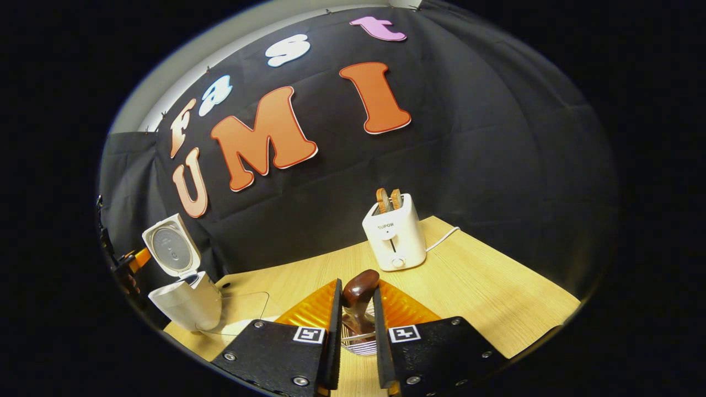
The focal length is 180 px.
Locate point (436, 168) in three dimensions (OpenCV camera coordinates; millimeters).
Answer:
(284, -134, 549)

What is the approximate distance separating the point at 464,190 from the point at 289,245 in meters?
0.683

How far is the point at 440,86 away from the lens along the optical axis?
1.372 feet

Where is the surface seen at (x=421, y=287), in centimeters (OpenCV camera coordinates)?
(14.1, 20.2, 31.0)

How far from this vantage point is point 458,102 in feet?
1.352

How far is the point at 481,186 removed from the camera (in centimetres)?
46.6

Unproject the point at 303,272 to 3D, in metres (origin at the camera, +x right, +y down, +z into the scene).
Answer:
(-0.181, 0.277, 0.557)

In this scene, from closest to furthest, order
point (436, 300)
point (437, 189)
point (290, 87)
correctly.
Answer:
point (436, 300)
point (290, 87)
point (437, 189)

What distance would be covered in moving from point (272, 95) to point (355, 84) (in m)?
0.276

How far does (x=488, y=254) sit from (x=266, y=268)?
0.812 metres

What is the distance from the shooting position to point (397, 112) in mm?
470

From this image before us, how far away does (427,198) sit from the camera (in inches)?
23.36

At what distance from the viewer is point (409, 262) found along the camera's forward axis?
38.1 centimetres

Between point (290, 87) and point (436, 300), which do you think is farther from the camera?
point (290, 87)

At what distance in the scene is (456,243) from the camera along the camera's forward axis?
1.325 ft

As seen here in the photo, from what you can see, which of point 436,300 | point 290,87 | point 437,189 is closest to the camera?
point 436,300

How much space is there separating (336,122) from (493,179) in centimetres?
53.2

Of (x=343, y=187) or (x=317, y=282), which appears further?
(x=343, y=187)

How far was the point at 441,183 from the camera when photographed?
22.84 inches

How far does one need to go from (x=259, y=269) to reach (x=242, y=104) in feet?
2.551

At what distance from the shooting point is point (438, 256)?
393 millimetres

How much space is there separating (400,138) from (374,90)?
0.196 m

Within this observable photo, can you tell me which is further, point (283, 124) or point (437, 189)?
point (437, 189)
